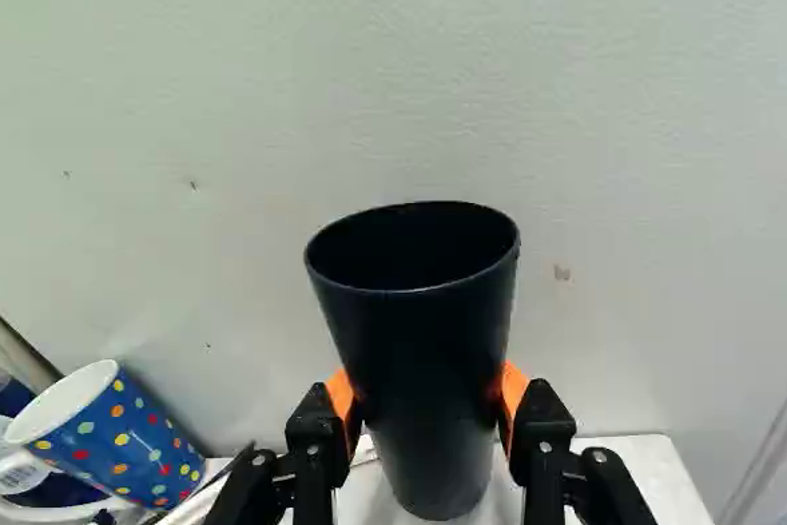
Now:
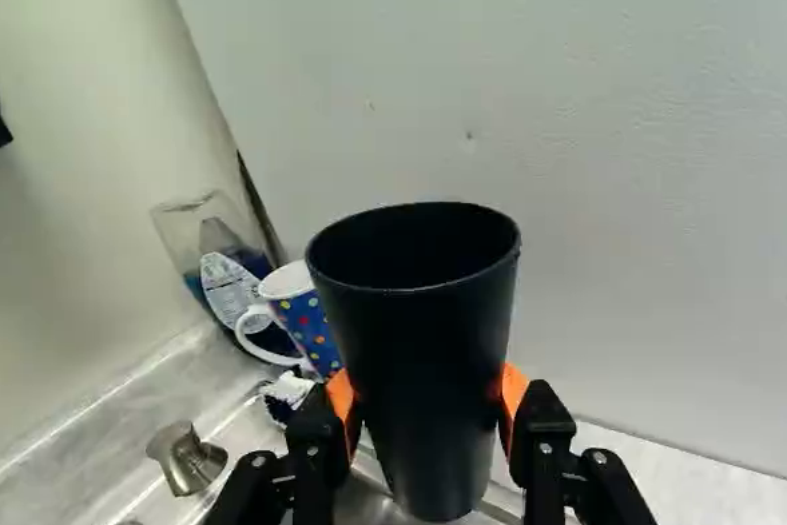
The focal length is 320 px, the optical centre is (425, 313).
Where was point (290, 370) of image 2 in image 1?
[92, 522]
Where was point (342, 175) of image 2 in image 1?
[74, 260]
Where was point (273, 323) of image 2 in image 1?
[49, 470]
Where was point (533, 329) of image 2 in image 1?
hidden
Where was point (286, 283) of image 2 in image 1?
[50, 412]
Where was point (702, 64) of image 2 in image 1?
[382, 68]
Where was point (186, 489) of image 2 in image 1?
out of view
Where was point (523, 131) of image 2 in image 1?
[247, 169]
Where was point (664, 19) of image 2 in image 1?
[326, 26]
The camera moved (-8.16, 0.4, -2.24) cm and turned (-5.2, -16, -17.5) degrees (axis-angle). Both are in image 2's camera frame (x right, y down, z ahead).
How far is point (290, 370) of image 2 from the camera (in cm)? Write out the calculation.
Same point in image 1: (92, 522)
Lens distortion: too large to triangulate
Depth by eye ≈ 37.3 cm
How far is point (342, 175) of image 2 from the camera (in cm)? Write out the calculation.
Same point in image 1: (74, 260)
Lens distortion: too large to triangulate
Depth by eye ≈ 30.3 cm
